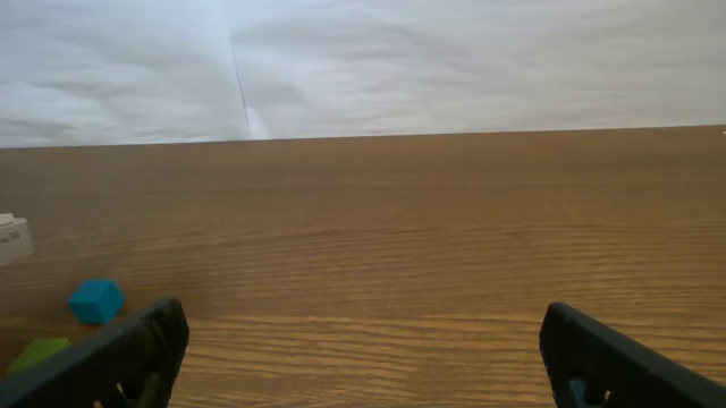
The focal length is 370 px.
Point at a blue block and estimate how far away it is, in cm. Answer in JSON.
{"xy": [96, 299], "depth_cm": 31.0}
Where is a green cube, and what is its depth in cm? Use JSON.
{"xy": [43, 347], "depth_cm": 26.6}
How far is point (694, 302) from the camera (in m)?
0.31
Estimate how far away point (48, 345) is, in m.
0.27
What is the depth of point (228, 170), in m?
0.55
